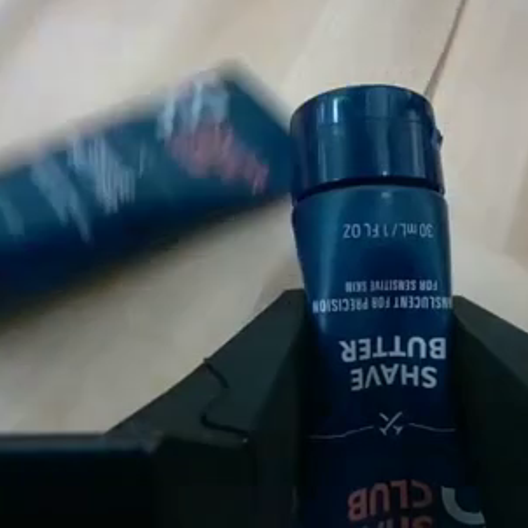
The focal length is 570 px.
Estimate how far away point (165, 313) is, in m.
0.13
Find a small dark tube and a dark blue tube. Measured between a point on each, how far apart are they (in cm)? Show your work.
Small dark tube: at (180, 166), depth ≈ 13.5 cm
Dark blue tube: at (385, 481), depth ≈ 8.0 cm
Offset across the image ≈ 6.6 cm
Depth offset = 13.5 − 8.0 = 5.5 cm
Distance = √(offset across the image² + depth offset²) = √(6.6² + 5.5²) = 8.6 cm
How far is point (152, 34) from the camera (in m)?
0.17
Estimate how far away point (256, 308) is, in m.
0.14
